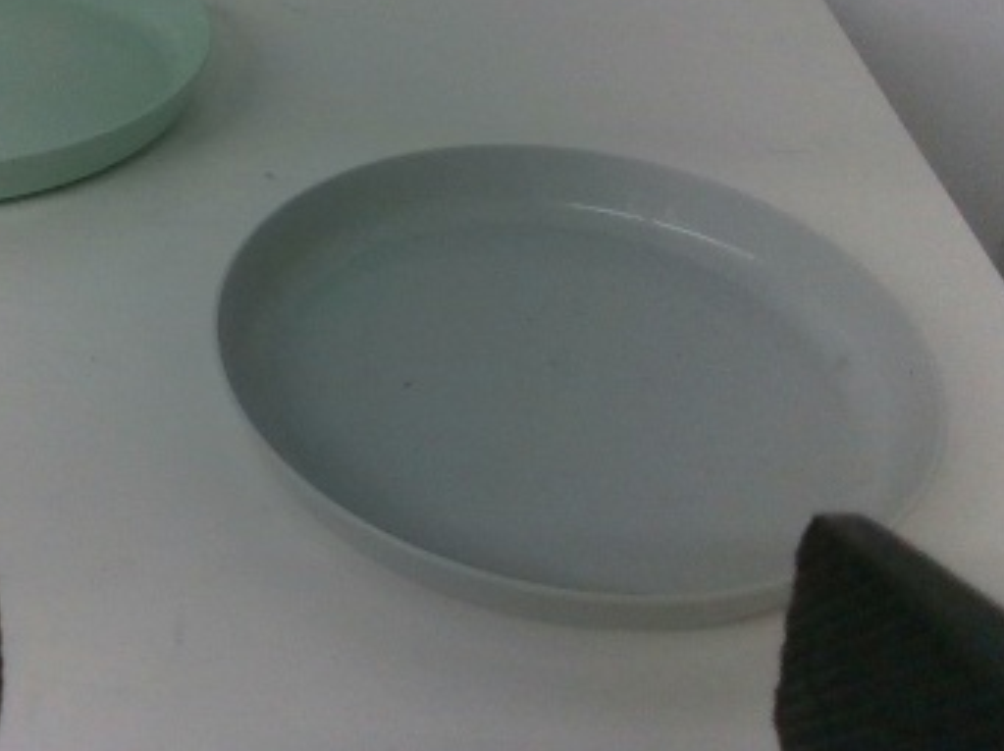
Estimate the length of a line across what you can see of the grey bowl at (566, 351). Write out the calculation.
Physical size ~ 19.1 cm
Edge pixels: (218, 328), (938, 431)
Size in pixels = sqrt((938 - 218)**2 + (431 - 328)**2) = 727 px
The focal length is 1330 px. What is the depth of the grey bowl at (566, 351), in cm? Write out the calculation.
Depth = focal length * physical size / size in pixels = 1330 * 19.1 / 727 = 34.9 cm
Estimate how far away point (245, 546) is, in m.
0.316
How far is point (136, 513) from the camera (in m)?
0.322
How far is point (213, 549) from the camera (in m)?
0.315
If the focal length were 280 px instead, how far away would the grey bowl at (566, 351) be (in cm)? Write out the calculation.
Depth = focal length * physical size / size in pixels = 280 * 19.1 / 727 = 7.4 cm
